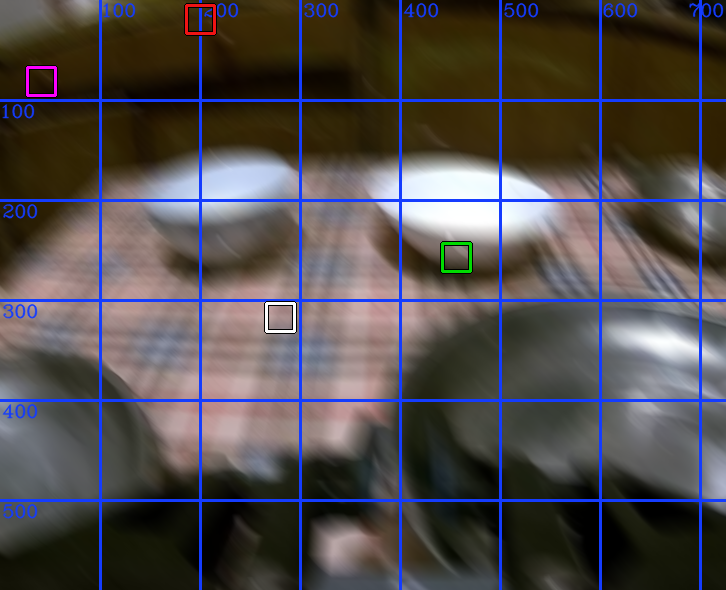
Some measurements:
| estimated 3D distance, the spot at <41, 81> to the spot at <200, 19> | 338 mm |
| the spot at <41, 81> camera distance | 689 mm |
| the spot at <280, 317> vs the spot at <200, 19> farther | the spot at <200, 19> |
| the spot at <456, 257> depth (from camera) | 371 mm |
